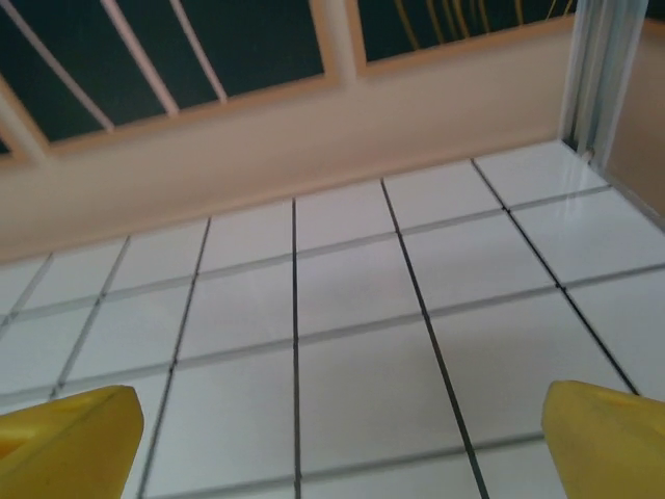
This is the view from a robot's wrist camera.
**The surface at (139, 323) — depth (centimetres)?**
36.6 centimetres

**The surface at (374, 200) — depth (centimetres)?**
42.9 centimetres

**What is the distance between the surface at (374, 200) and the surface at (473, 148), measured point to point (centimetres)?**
14.9 centimetres

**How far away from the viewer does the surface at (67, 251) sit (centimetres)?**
48.8 centimetres

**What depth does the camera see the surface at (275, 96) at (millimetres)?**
429 millimetres

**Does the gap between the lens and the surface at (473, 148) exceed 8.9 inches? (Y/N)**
Y

